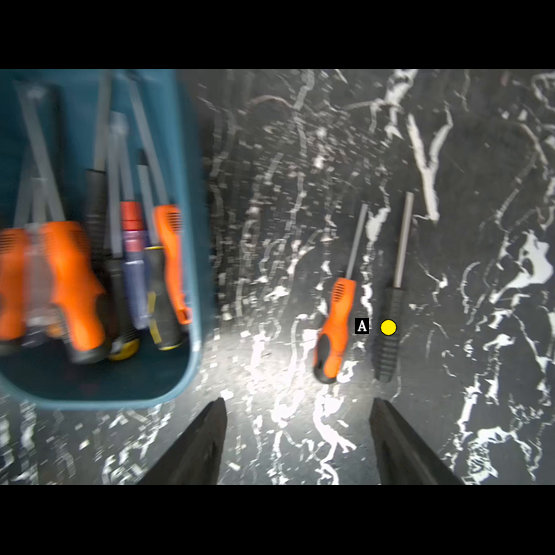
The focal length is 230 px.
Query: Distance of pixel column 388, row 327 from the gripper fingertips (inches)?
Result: About 4.6 inches.
